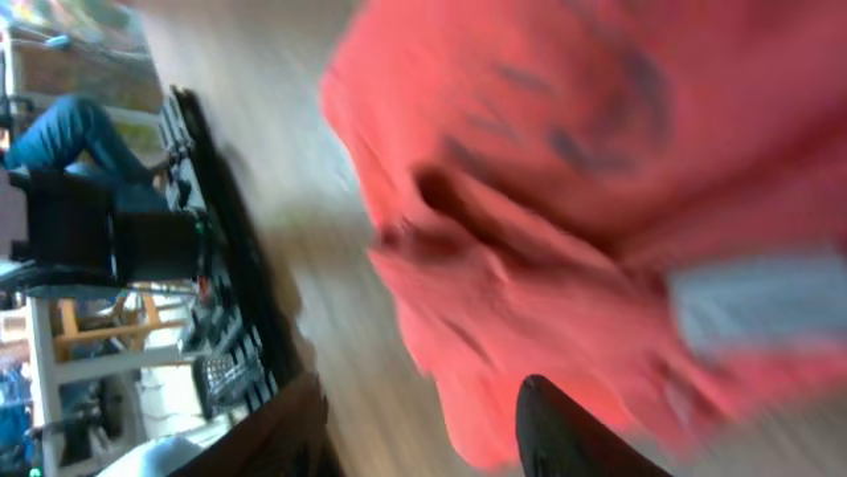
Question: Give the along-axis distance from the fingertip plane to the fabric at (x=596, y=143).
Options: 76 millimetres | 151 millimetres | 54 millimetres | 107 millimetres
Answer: 76 millimetres

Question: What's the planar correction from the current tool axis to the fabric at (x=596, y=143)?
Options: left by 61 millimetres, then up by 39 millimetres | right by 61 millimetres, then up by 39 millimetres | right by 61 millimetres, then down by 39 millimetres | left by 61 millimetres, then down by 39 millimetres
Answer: right by 61 millimetres, then up by 39 millimetres

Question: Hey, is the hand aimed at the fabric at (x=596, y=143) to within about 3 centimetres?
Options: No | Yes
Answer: No

